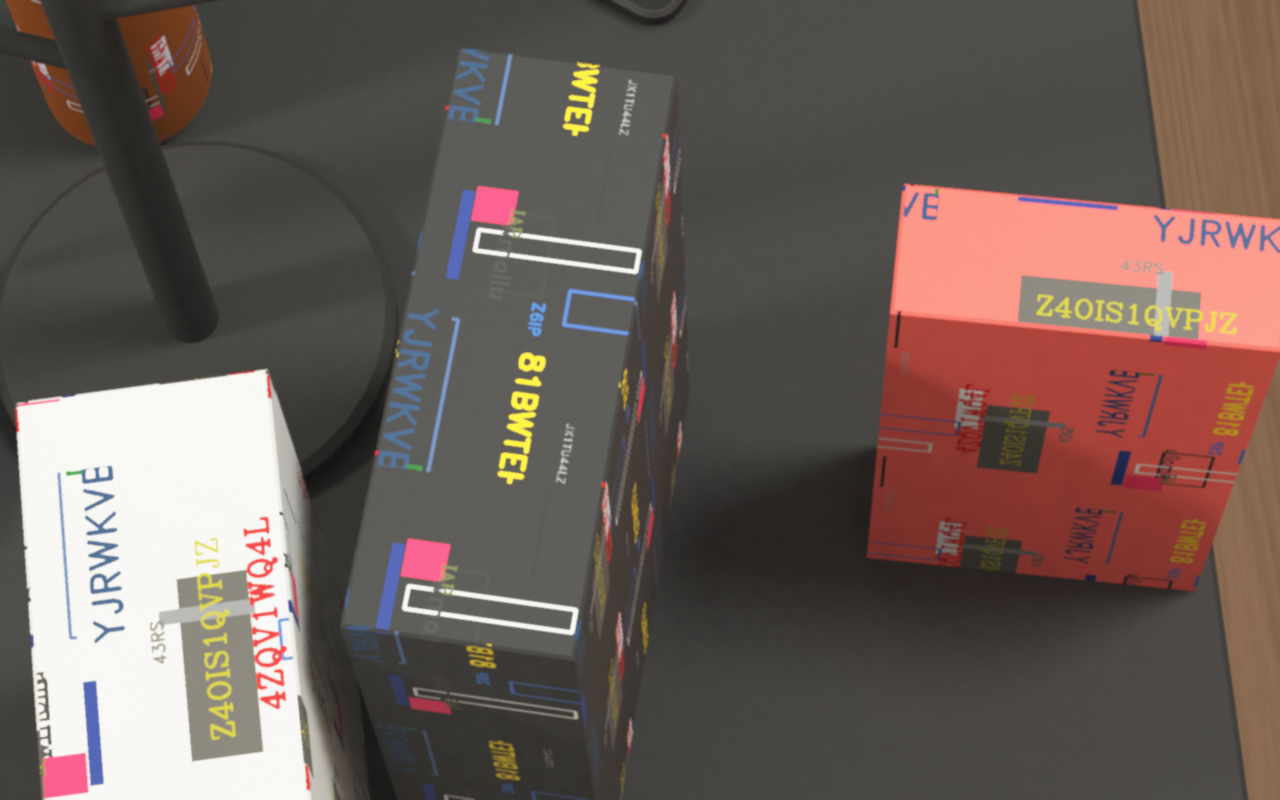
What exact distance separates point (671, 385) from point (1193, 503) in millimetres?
149

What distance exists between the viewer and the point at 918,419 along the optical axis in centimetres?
91.2

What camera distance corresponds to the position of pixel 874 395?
1.03 meters

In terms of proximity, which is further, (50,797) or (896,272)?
(896,272)

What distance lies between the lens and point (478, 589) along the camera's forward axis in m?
0.80

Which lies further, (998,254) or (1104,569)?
(1104,569)

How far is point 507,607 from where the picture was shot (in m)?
0.80

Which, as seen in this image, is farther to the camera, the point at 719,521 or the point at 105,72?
the point at 719,521

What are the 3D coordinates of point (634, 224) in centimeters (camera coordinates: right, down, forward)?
(-0.1, -4.3, 83.3)

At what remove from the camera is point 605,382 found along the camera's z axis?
81.7 cm

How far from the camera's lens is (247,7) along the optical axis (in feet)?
3.58

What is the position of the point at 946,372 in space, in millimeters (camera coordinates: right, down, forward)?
(79, -7, 880)

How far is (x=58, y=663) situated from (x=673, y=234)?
8.06 inches

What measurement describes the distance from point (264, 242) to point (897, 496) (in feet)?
0.71

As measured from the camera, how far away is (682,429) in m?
1.03

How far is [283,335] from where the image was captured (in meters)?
1.03

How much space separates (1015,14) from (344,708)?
0.32 meters

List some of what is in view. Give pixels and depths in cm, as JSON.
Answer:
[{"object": "box", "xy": [1070, 384], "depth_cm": 87.8}]
